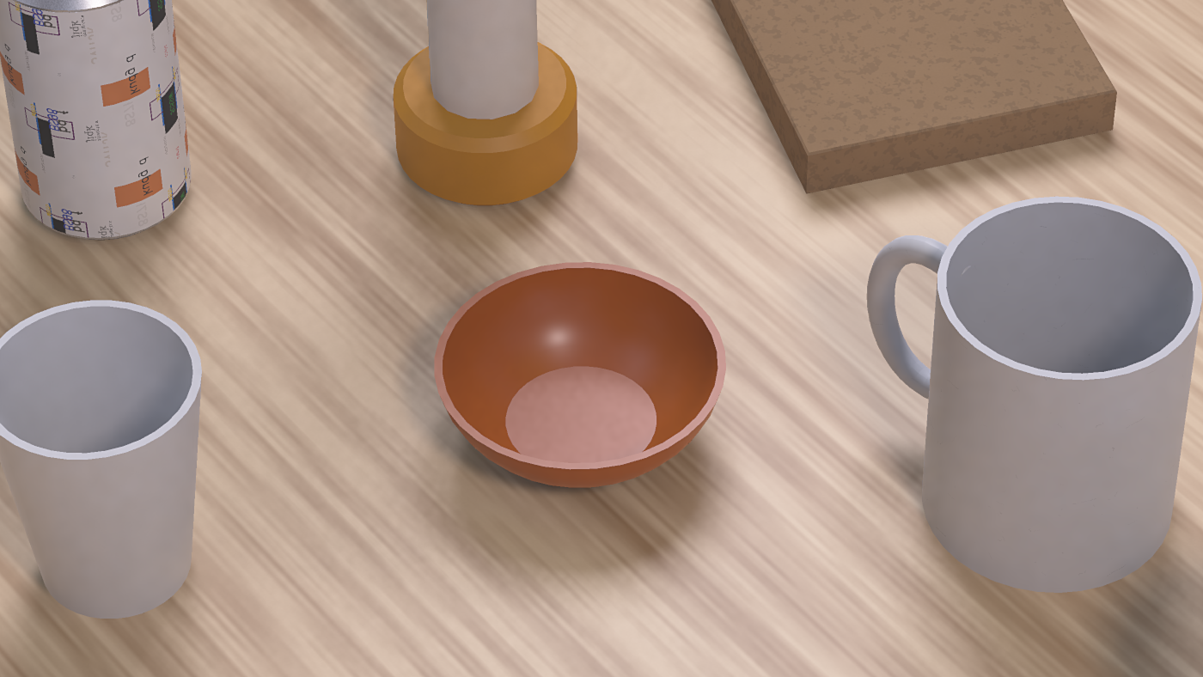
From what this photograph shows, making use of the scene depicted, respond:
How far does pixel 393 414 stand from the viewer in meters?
1.412

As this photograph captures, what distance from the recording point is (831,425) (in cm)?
140.6

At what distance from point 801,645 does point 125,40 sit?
335mm

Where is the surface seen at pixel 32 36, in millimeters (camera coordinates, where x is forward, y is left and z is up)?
(1407, 208, 110)

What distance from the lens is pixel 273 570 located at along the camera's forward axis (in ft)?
4.458

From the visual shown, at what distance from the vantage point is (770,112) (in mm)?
1521

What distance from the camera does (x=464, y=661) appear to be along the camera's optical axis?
1328 millimetres

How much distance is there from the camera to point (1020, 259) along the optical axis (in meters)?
1.351

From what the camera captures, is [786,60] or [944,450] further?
[786,60]

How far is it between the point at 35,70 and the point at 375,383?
17.0cm

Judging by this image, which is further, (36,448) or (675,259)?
(675,259)

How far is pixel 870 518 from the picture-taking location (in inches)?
54.08

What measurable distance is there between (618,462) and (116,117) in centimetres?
24.1

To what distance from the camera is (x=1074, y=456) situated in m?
1.299

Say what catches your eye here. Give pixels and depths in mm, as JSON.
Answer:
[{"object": "cup", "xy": [114, 499], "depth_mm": 1290}]

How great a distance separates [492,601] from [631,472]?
6.7 cm

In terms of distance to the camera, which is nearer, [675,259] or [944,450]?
[944,450]

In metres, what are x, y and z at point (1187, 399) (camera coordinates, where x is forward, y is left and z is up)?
(1.322, -0.201, -0.021)
